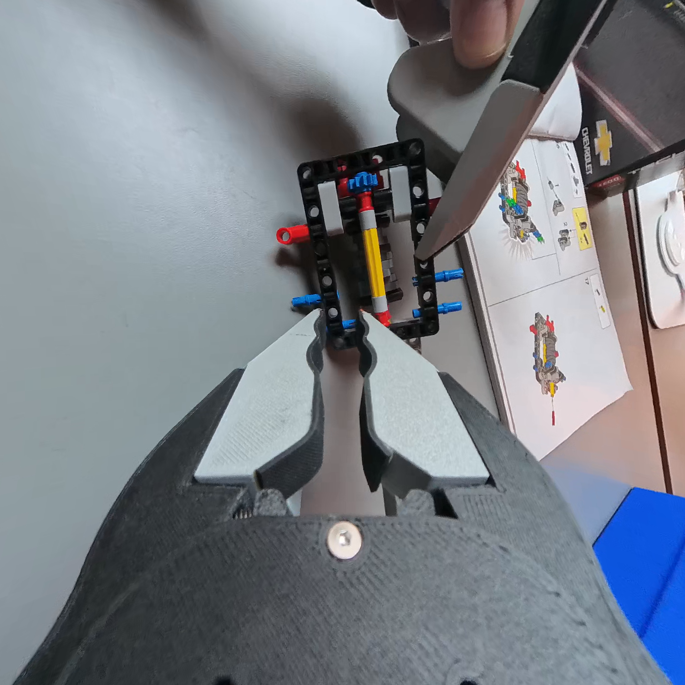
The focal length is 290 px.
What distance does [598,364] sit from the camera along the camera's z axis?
0.925 feet

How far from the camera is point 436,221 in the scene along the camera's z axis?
12.3 centimetres

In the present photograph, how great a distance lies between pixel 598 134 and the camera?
277 millimetres

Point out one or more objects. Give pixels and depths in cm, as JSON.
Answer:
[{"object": "lego assembly", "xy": [370, 252], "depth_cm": 13.6}, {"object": "dark set box", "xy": [608, 148], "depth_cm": 27.2}]

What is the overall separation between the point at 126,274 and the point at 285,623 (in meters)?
0.13

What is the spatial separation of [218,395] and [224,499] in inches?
1.29

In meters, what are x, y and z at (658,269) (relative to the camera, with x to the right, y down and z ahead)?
(0.411, -0.095, 0.373)

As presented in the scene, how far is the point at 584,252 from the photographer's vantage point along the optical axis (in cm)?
28.3

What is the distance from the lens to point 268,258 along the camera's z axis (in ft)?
0.48

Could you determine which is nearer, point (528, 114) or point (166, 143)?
point (528, 114)

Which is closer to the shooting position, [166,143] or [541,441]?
[166,143]

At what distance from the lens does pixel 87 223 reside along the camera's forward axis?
0.11 m

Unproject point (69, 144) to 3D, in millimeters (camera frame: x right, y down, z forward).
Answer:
(-107, -78, 113)

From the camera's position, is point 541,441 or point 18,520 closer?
point 18,520

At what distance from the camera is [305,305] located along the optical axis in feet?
0.50

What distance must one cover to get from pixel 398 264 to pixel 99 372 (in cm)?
16.2

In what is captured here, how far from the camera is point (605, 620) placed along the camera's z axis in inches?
1.74

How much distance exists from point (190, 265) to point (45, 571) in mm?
125
